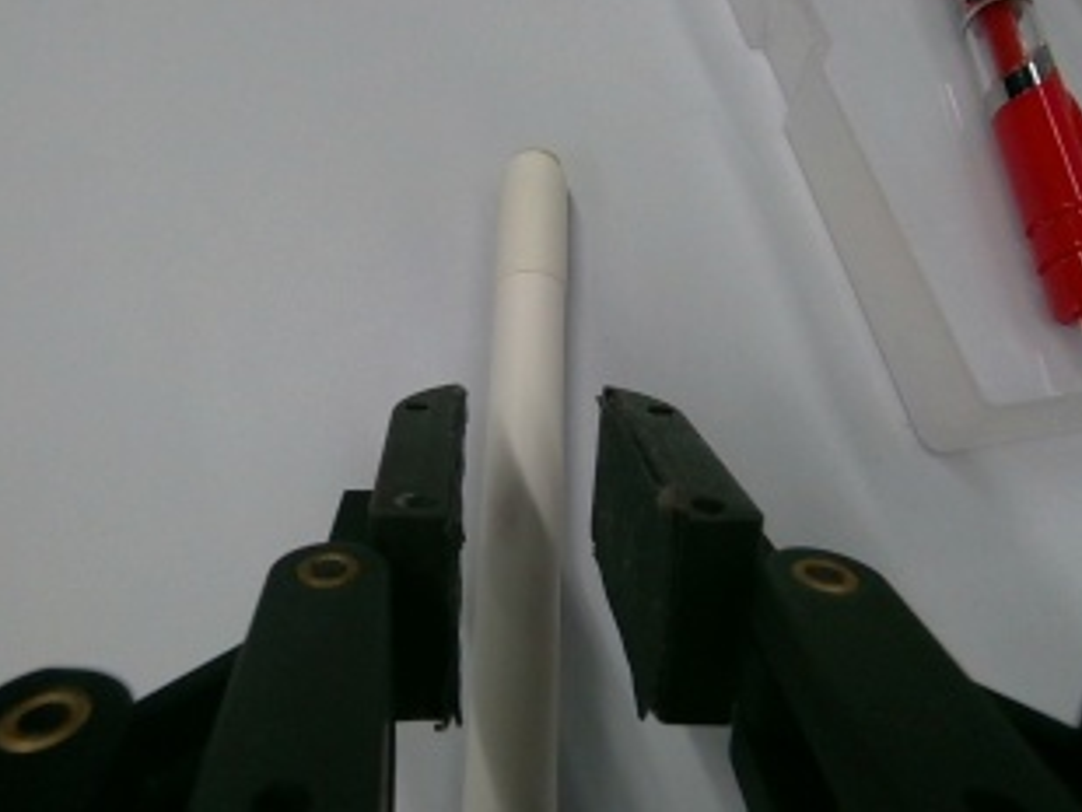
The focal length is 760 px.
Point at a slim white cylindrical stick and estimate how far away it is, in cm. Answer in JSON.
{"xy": [519, 537], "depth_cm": 11.9}
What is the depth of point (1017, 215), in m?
0.14
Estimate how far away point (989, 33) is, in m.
0.15
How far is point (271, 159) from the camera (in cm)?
16.4
